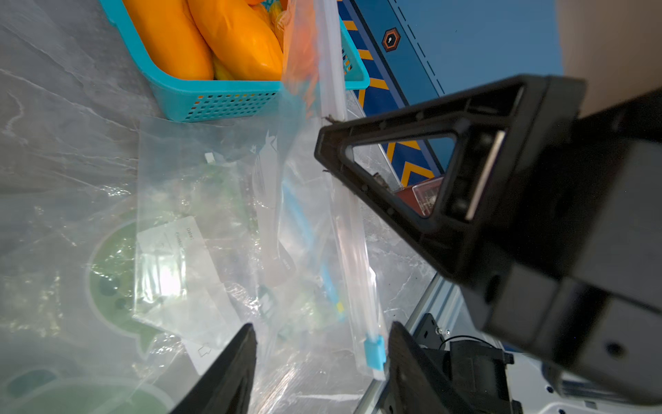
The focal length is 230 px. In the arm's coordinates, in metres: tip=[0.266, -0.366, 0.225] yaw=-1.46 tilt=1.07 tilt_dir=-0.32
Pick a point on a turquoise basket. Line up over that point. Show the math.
Turquoise basket: at (210, 104)
Going straight down, the gripper lands at: (204, 329)
Gap right in the image ~ -0.052 m, after correcting for the viewing angle (in raw pixels, the point is right of the landing spot)
Gap up in the image ~ 0.220 m
Image right, in the arm's axes = (cos(yaw), sin(yaw)) = (cos(-1.46), sin(-1.46)) = (0.111, -0.994)
Image up, in the arm's axes = (-sin(yaw), cos(yaw)) = (0.994, 0.111)
Move = gap right * image right + gap up * image up = -0.052 * (0.111, -0.994) + 0.220 * (0.994, 0.111) = (0.213, 0.076) m
New position = tip + move = (0.266, -0.366) + (0.213, 0.076) = (0.479, -0.290) m
Distance to move = sqrt(0.213**2 + 0.076**2) = 0.226 m
Lined up to begin with (within 0.02 m)? 0.226 >= 0.02, so no
